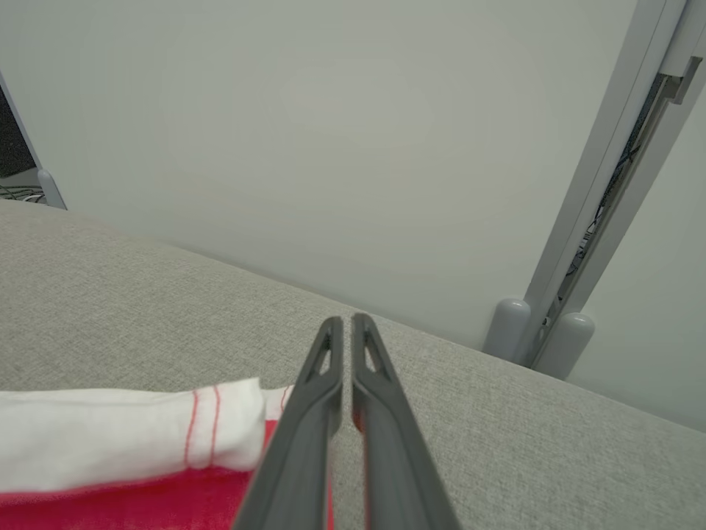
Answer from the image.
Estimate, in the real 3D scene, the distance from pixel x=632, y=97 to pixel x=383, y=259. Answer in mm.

282 millimetres

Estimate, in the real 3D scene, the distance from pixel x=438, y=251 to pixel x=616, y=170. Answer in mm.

181 millimetres

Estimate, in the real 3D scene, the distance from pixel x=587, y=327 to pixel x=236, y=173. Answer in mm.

470 millimetres

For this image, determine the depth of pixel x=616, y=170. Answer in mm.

331 millimetres

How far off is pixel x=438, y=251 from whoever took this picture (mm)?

423 millimetres

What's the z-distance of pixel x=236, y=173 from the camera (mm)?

502 millimetres

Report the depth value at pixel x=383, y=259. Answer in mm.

462 millimetres

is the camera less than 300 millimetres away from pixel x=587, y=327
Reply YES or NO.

NO

